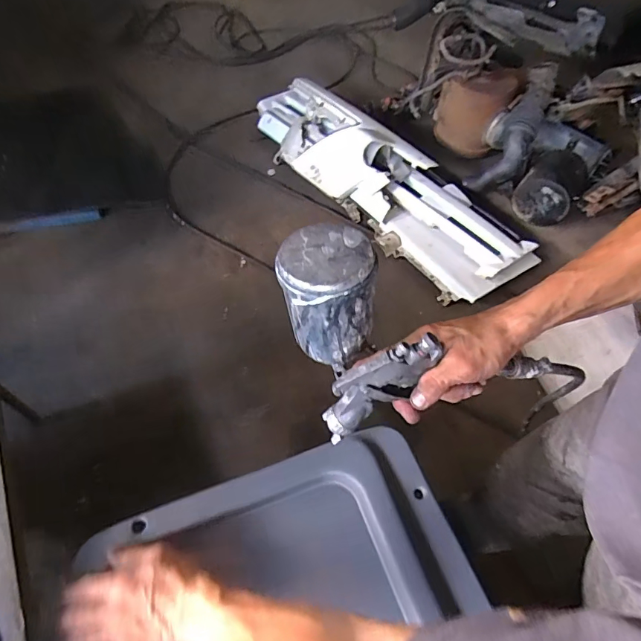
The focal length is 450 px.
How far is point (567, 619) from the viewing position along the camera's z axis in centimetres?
18.8

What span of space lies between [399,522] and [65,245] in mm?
1464

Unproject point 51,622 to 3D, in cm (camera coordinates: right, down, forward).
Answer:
(-47.0, 52.9, 78.5)

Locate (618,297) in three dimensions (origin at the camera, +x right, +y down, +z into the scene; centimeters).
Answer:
(25.8, -2.0, 38.8)

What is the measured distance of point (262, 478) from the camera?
520 mm

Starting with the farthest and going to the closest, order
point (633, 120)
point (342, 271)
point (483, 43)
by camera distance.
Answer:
point (483, 43), point (633, 120), point (342, 271)

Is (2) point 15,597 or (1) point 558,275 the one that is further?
(2) point 15,597

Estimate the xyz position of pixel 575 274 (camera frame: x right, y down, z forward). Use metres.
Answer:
(0.220, -0.040, 0.387)

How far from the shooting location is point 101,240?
1520mm

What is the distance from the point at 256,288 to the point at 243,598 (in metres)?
1.158

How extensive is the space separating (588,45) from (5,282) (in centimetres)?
190.7

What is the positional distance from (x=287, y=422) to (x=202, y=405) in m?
0.231

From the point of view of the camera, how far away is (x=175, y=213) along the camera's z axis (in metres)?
1.636

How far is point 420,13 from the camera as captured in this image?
1610 millimetres

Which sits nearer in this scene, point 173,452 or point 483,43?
point 173,452

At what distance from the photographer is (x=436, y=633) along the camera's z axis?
0.740 ft

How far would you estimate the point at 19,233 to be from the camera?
58.09 inches

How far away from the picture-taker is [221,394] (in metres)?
1.229

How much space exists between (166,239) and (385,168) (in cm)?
80.0

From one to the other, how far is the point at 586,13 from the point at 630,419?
1.387 meters

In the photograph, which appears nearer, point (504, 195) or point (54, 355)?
point (54, 355)

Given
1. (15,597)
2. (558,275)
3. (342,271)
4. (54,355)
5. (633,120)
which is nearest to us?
(342,271)

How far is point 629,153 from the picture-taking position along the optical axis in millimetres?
1688
